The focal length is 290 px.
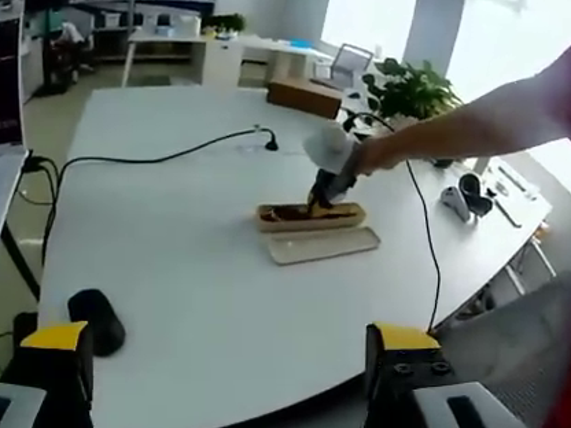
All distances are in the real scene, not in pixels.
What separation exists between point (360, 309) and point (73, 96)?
3877 millimetres

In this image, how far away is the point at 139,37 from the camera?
2.431 m

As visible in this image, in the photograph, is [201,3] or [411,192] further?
[201,3]

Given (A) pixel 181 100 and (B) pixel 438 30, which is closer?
(A) pixel 181 100

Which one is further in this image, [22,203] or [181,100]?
[22,203]

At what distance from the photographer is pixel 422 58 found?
98.13 inches

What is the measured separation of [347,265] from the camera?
510mm

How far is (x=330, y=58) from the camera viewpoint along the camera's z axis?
11.012 ft

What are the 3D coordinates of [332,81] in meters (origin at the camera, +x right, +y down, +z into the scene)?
(0.594, -1.520, 3.119)

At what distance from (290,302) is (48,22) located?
168.18 inches

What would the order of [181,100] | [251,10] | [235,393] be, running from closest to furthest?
[235,393] → [181,100] → [251,10]

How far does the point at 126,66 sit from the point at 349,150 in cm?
323.4

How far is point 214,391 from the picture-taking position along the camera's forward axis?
0.290m

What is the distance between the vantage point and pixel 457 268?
1.896ft

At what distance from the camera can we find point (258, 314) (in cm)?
39.1

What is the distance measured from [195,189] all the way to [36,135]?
8.525 feet

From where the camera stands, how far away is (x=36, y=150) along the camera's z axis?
1749 mm

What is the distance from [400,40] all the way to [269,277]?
3.481m

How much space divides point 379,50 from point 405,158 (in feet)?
11.285

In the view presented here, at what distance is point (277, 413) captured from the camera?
29.4 centimetres

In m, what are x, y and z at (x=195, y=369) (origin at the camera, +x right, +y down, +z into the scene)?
(-0.101, 0.192, 0.305)

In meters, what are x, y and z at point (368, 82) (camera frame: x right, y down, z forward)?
(0.354, -0.520, 1.066)

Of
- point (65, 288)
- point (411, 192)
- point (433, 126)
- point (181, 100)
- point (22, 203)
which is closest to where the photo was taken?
point (65, 288)
